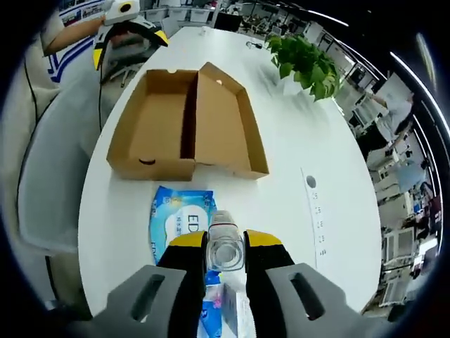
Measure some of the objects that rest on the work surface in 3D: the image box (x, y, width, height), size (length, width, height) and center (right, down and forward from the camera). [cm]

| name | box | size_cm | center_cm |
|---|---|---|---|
| open cardboard box | [107, 63, 162, 117] | [31.7, 31.7, 9.1] | [-7.6, -12.4, 32.0] |

